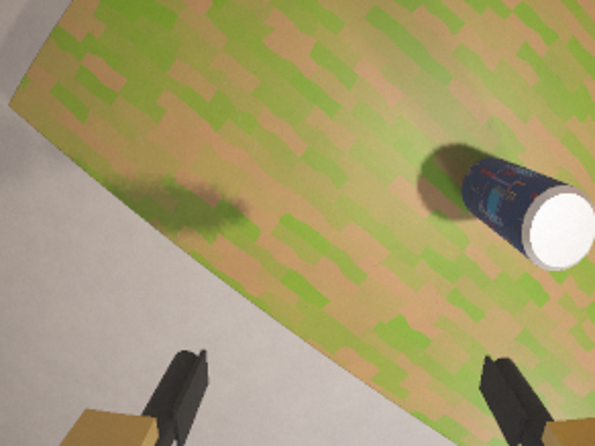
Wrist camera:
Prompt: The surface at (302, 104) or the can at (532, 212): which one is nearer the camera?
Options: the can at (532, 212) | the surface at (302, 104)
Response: the can at (532, 212)

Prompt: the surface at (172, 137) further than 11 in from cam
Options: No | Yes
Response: Yes

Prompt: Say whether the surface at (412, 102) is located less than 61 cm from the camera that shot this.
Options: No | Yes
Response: Yes

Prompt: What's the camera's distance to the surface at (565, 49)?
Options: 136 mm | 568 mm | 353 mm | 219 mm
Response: 353 mm

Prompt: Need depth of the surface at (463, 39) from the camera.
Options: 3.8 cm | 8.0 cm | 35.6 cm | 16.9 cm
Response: 35.6 cm

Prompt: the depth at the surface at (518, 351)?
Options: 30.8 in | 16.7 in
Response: 16.7 in

